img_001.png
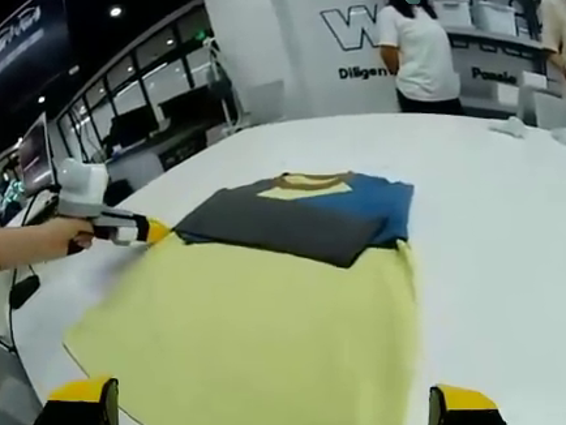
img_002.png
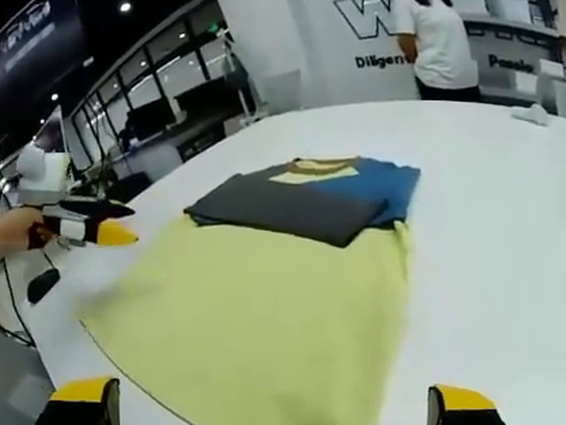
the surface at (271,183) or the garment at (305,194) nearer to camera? the garment at (305,194)
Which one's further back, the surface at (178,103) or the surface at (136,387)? the surface at (178,103)
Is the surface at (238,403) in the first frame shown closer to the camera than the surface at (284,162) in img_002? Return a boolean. true
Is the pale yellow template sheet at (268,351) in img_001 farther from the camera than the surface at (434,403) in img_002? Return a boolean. true
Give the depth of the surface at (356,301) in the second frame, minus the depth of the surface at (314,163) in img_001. -361 mm
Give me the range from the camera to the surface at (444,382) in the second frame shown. 124 mm
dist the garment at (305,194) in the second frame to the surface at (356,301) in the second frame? 207 mm
